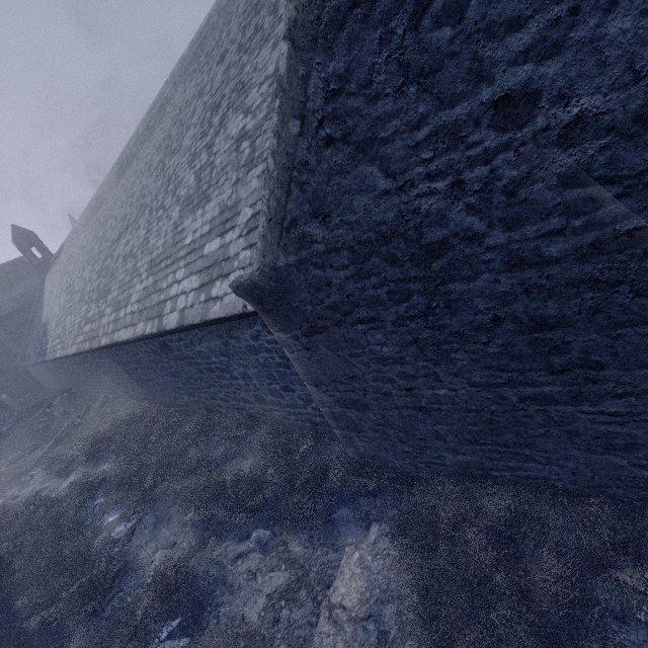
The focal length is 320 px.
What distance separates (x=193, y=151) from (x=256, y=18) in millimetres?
2803

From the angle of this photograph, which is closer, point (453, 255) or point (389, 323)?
point (453, 255)

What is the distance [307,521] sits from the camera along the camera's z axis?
4336 mm

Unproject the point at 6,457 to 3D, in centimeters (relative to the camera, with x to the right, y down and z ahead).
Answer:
(-1463, 614, 1494)

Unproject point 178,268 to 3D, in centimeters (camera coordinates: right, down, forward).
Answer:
(-287, -109, 640)

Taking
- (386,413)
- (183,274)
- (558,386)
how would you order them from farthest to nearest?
(183,274) → (386,413) → (558,386)

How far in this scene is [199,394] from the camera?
25.8 feet

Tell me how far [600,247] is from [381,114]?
152cm

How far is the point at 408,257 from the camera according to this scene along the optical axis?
2477 mm

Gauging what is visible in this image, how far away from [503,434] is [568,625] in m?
1.35

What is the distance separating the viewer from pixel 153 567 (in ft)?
16.7

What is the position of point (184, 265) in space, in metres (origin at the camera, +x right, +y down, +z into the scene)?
(-2.67, -1.12, 6.21)

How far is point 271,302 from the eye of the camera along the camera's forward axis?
3.53m

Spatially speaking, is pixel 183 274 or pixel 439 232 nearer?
pixel 439 232

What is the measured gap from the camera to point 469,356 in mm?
2723

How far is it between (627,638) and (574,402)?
151cm

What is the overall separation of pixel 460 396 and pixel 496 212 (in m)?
1.70

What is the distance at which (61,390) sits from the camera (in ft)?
68.4

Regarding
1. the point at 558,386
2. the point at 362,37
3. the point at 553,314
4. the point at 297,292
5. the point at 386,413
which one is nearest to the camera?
the point at 362,37

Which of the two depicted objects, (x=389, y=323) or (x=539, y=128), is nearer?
(x=539, y=128)

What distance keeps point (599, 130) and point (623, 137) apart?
0.36 feet

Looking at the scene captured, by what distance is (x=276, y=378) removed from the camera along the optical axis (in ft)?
17.6

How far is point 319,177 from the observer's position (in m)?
2.45
